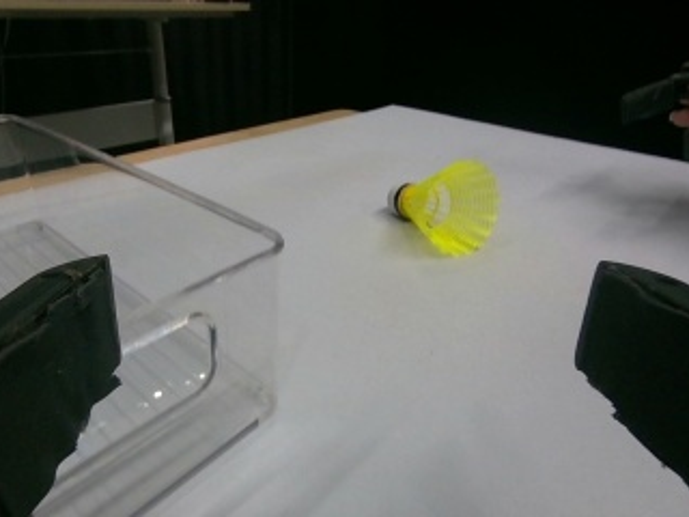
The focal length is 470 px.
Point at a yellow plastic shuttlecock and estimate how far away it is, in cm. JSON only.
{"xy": [451, 203], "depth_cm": 33.2}
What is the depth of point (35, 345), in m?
0.066
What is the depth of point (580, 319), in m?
0.260
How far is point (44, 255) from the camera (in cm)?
29.3
